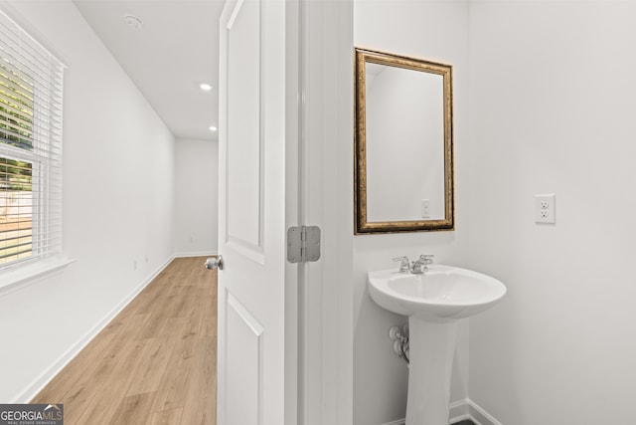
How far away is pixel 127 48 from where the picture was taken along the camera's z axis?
2.78m

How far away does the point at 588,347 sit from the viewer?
3.85ft

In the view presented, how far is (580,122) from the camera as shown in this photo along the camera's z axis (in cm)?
119

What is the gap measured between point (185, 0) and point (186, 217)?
5.03m

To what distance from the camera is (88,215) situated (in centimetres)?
254

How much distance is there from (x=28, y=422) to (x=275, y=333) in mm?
1737

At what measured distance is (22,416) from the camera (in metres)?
1.55

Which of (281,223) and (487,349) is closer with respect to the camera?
(281,223)

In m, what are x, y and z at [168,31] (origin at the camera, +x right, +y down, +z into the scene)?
(-1.19, -1.44, 2.48)

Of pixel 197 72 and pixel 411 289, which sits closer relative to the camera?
pixel 411 289

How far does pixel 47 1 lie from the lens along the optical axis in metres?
1.88

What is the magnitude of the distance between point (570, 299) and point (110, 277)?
3481 millimetres

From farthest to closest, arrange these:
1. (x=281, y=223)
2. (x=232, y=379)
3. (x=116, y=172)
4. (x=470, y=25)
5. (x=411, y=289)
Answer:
(x=116, y=172), (x=470, y=25), (x=411, y=289), (x=232, y=379), (x=281, y=223)

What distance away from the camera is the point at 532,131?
135cm

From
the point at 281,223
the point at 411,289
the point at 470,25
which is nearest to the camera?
the point at 281,223

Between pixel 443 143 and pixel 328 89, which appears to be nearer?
pixel 328 89

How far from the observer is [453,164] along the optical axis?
1623 mm

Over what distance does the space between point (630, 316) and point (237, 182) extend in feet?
4.66

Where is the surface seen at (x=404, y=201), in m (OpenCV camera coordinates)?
(0.43, -0.05, 1.54)

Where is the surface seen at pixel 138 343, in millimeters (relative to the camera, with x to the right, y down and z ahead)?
(-1410, 1031, 2439)

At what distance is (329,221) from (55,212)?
224 cm

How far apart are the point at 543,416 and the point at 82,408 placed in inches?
88.3

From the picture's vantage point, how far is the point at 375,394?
4.83 feet
